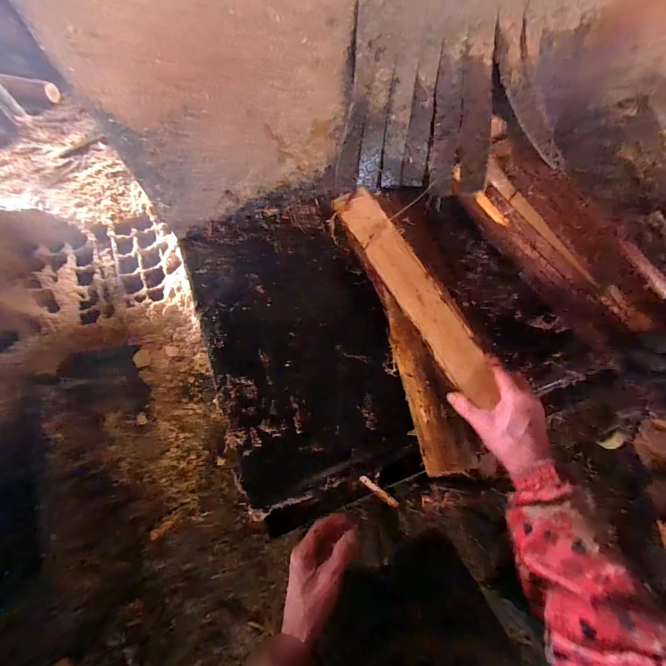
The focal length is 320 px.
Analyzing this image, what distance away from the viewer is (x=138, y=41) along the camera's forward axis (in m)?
0.36

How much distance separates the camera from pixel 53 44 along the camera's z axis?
0.34m

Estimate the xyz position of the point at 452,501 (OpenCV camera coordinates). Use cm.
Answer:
(44.8, 63.2, 118.7)

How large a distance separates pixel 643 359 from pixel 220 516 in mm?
1363

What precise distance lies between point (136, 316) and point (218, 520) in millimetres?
967

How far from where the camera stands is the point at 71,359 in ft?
4.92

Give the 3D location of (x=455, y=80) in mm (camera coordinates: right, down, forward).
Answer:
(196, -403, 505)

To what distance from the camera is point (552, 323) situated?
540mm

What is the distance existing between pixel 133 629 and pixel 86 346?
1.17 meters

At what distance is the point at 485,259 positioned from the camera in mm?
599

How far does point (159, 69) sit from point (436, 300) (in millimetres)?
472

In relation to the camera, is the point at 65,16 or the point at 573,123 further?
the point at 573,123

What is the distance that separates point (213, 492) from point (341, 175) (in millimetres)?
1233

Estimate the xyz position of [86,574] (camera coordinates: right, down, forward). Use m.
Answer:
(-0.900, 0.882, 1.158)

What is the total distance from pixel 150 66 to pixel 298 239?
0.33 metres

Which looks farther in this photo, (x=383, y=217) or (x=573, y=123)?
(x=573, y=123)

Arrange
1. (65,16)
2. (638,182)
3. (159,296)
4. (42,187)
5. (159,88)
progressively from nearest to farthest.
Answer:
1. (65,16)
2. (159,88)
3. (638,182)
4. (159,296)
5. (42,187)

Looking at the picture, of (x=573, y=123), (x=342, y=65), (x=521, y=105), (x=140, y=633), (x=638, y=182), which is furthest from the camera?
(x=140, y=633)

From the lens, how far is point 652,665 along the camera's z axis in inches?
10.15

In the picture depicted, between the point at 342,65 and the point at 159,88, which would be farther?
the point at 342,65

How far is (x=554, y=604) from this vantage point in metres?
0.32

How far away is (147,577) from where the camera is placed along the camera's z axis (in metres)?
1.11

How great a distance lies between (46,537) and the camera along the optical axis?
1.17m
